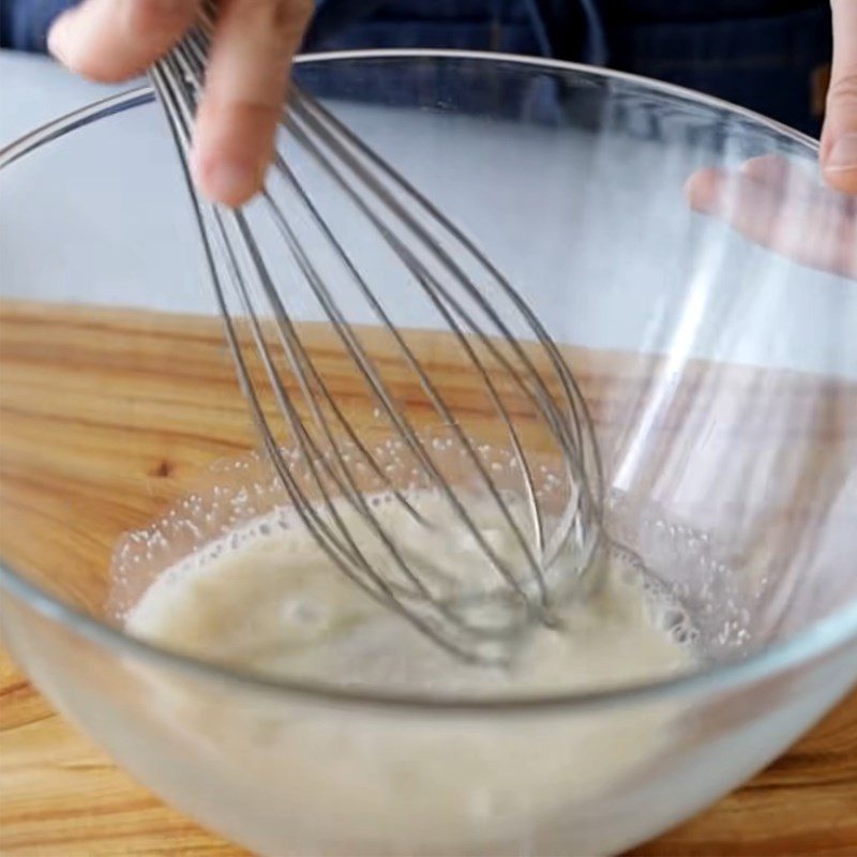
Can you tell how far the metal whisk at (403, 363) is from the camera?
(1) 129.8cm
(2) 66.9cm
=> (2)
Tell me the distance from the viewpoint to the surface at (467, 32).
(1) 122.0cm
(2) 35.1cm
(3) 53.2cm
(4) 80.6cm
=> (4)
What's the distance to the surface at (65, 316) from the camera position?
(1) 62.2cm
(2) 17.0cm
(3) 32.5cm
=> (1)
How far is the surface at (44, 201) from me, looking through this camera?
(1) 95.9cm
(2) 59.5cm
=> (2)
Compute the depth of the surface at (213, 508) in camera coordinates.
(1) 18.3cm
(2) 9.7cm
(3) 34.7cm
(4) 65.6cm
=> (4)
Between the metal whisk at (403, 363) and the surface at (44, 201), what's the distance?
(1) 7.5cm
(2) 12.0cm
=> (2)
